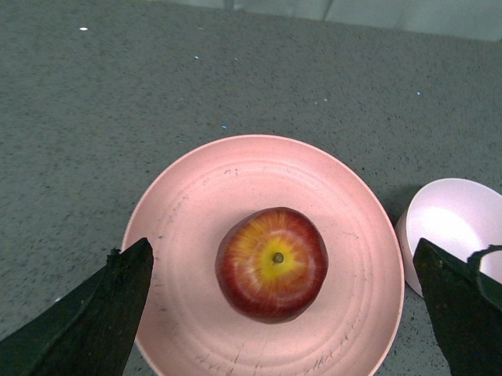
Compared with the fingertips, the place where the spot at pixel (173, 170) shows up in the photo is higher.
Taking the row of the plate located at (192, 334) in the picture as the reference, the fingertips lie above it.
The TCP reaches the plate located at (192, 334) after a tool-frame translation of 5 centimetres to the left, 15 centimetres down and 7 centimetres forward.
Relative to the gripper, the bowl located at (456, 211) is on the right.
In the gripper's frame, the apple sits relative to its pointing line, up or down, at 7 centimetres down.
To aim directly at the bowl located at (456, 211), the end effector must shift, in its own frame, down.
